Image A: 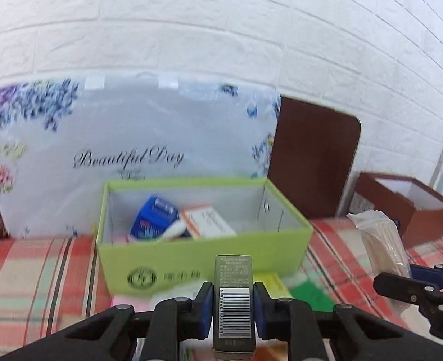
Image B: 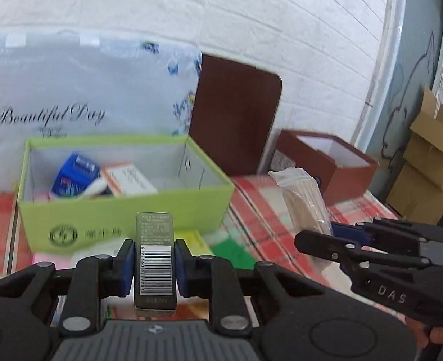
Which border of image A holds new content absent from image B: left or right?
Left.

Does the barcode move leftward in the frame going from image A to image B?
Yes.

